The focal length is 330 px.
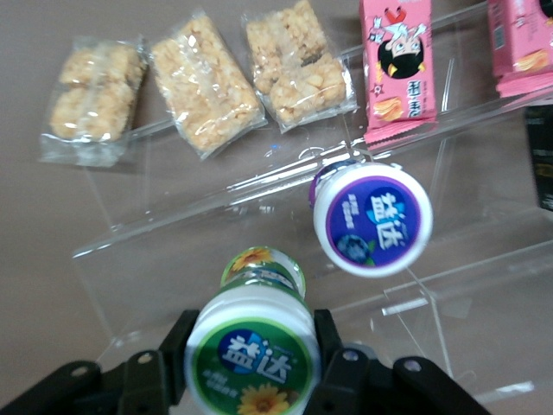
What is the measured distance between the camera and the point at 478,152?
12.44 inches

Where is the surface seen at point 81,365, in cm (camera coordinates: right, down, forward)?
(-6.2, 4.9, 10.2)

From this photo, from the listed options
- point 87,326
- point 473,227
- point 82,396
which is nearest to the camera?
point 82,396

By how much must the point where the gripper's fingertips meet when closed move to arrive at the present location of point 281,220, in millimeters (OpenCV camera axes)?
(11, -41, 176)

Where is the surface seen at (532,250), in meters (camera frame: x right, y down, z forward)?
(0.255, 0.043, 0.332)

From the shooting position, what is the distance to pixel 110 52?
0.934 ft

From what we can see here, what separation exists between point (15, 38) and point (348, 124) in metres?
0.319

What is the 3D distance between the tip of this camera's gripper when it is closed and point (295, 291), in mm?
22

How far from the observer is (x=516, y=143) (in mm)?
313

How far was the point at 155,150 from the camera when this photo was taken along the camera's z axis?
1.054 feet

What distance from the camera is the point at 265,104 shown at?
27.8 cm

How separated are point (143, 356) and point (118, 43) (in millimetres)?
287

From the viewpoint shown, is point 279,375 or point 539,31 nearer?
point 279,375

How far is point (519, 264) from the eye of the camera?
33.5 centimetres

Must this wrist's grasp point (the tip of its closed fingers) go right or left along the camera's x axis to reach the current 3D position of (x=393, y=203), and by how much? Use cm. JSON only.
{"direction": "right", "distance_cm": 6.2}

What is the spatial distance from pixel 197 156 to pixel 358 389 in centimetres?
27.5

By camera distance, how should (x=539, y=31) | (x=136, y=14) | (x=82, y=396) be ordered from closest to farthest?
(x=82, y=396), (x=539, y=31), (x=136, y=14)

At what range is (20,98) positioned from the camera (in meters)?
0.316

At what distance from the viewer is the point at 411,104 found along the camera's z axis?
0.248 meters

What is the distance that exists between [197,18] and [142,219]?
19.3 centimetres

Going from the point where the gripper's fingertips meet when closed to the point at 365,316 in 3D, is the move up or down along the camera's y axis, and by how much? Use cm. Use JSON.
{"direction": "down", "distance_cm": 6.0}

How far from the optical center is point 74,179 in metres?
0.328

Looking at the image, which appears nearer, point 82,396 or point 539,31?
point 82,396

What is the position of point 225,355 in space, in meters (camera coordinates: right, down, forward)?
(-0.020, 0.055, 0.122)

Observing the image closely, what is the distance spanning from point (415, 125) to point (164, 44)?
0.221m

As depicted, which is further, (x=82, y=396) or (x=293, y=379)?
(x=293, y=379)

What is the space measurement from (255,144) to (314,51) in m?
0.098
